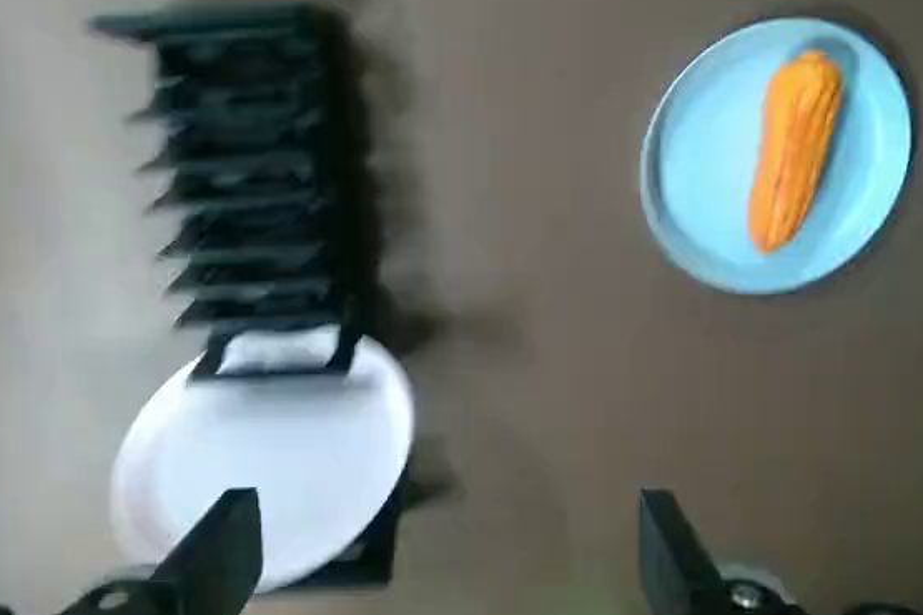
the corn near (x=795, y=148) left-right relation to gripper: Right
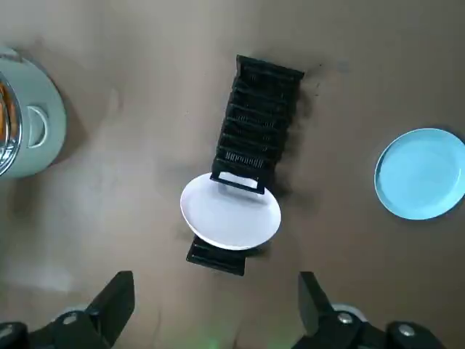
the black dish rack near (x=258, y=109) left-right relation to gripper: Right
